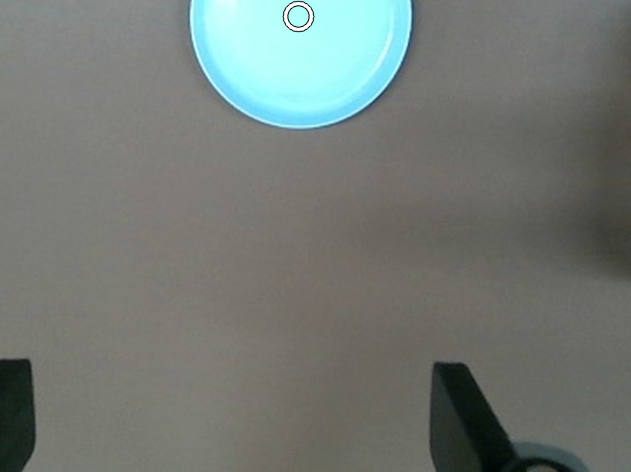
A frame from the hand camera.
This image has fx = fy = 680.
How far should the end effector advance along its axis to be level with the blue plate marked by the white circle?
~42.7 cm.
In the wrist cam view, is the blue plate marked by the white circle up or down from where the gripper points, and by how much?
Up: 13.5 cm.
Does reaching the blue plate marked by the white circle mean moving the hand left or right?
Right.
